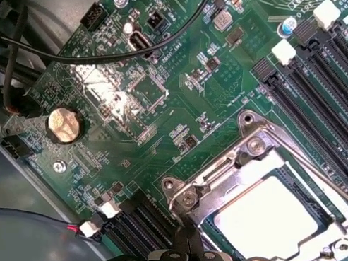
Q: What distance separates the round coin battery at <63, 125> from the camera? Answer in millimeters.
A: About 162 mm
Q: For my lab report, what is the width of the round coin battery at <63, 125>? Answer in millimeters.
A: About 22 mm
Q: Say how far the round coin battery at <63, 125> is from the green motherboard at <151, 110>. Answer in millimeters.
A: About 53 mm
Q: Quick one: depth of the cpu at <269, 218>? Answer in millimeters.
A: About 147 mm
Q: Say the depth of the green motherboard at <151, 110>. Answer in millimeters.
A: About 154 mm
